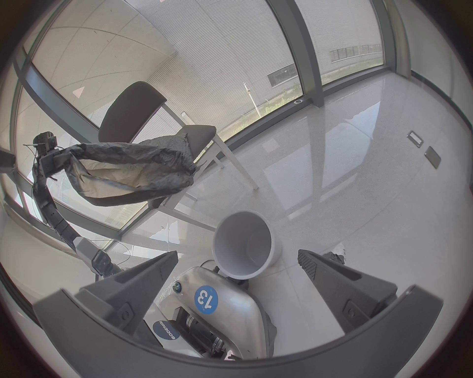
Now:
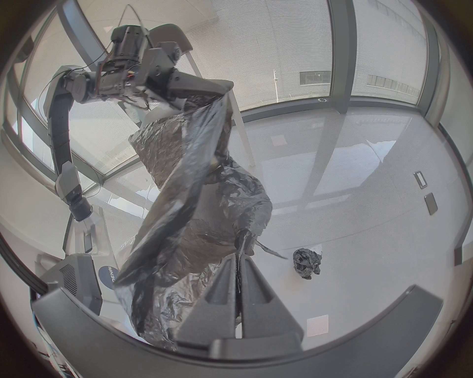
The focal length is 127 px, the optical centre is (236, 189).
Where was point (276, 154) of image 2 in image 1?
[274, 170]
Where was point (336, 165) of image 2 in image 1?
[332, 161]
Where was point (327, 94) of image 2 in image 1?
[301, 92]
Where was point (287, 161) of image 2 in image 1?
[286, 173]
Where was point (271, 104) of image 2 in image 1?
[254, 123]
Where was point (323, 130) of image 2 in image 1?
[309, 130]
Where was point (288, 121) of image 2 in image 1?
[275, 133]
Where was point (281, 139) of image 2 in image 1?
[274, 154]
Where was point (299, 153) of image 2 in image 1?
[294, 162]
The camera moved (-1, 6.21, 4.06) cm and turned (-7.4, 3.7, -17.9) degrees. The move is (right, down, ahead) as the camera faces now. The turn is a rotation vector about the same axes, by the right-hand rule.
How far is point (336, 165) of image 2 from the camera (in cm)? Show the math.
Same point in image 1: (332, 161)
Lens distortion: too large to triangulate
Depth by eye ≈ 54.7 cm
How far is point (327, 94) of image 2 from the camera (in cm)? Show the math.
Same point in image 1: (301, 92)
Lens distortion: too large to triangulate
Depth by eye ≈ 72.3 cm
